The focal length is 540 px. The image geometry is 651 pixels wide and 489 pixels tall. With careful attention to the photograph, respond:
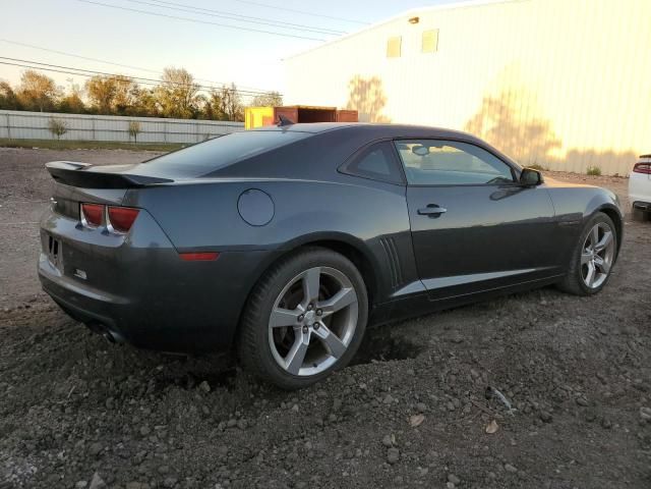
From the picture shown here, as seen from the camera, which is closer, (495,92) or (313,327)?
(313,327)

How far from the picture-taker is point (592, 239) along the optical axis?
4.57m

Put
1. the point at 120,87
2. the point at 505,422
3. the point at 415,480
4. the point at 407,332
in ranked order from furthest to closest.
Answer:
the point at 120,87 → the point at 407,332 → the point at 505,422 → the point at 415,480

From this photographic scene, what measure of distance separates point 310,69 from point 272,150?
113 ft

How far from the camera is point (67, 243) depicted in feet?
9.01

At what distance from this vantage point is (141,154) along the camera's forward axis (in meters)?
26.6

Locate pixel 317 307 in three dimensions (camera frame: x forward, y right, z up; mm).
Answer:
(2898, -41, -336)

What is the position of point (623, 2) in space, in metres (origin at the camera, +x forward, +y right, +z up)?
(17.72, 9.76, 7.92)

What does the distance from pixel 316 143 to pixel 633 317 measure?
276cm

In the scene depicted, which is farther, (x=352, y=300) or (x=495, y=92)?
(x=495, y=92)

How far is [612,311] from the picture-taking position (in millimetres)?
4172

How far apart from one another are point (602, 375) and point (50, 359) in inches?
128

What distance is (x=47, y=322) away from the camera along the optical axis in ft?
12.2

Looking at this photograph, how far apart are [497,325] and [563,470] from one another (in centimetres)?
160

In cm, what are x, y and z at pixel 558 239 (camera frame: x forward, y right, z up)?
(420, 181, 4)

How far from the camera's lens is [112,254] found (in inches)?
97.3

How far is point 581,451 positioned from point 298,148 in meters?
2.08

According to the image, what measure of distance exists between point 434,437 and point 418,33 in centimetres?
2594

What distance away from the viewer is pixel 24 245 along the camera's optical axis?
633cm

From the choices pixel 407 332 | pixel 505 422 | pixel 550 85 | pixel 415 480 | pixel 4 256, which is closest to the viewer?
pixel 415 480

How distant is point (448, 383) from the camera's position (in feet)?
9.91

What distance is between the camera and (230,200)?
2.61m
